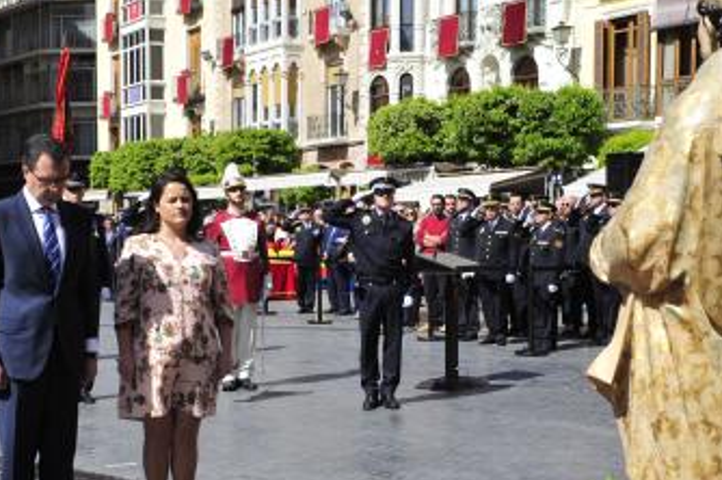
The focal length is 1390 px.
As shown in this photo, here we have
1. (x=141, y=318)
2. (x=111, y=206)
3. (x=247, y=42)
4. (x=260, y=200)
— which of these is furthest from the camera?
(x=111, y=206)

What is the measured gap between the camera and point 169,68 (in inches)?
2448

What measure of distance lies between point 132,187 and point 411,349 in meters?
41.0

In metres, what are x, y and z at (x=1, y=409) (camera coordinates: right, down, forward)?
(-1.70, 0.80, 6.47)

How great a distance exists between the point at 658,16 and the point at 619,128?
29.7 m

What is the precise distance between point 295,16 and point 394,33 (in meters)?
7.99

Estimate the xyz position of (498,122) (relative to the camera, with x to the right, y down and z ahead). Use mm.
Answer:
(3273, -2799, 33950)

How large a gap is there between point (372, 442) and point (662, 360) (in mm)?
7060

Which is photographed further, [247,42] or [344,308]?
[247,42]

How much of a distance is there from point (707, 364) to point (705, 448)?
186 mm

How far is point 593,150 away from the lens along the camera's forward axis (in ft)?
111

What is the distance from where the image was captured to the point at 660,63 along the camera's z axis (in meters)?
33.1

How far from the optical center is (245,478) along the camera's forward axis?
8695 mm

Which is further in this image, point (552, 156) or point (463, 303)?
point (552, 156)

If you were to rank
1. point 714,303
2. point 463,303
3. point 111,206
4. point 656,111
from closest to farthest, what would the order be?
point 714,303 < point 463,303 < point 656,111 < point 111,206

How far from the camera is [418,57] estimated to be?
138ft

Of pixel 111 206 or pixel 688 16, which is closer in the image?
pixel 688 16

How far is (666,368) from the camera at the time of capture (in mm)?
3130

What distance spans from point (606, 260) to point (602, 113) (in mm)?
30686

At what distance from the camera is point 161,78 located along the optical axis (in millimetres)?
63567

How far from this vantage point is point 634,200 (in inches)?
124

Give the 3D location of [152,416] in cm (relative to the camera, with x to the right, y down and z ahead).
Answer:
(-104, 88, 686)

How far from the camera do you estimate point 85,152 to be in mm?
79505
